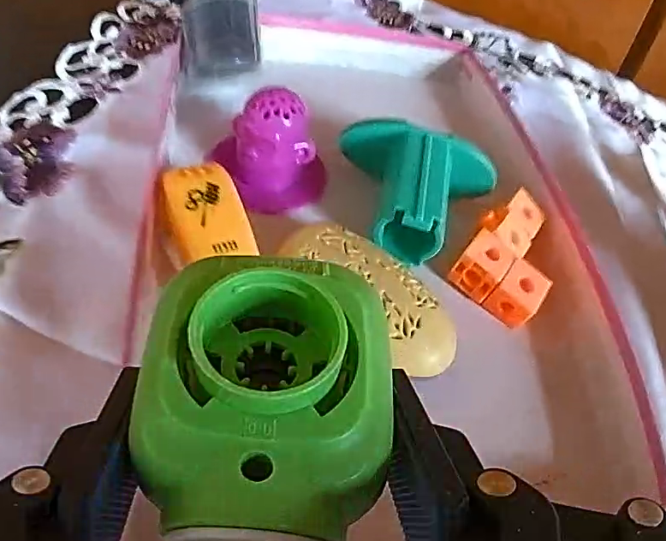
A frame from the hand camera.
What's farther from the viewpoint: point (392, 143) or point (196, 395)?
point (392, 143)
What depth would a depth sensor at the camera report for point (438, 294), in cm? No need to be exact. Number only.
22
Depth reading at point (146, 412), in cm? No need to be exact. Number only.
9
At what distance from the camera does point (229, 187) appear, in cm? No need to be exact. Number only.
19
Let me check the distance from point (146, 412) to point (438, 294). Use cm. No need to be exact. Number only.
16
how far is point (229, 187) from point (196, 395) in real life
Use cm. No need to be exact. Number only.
12
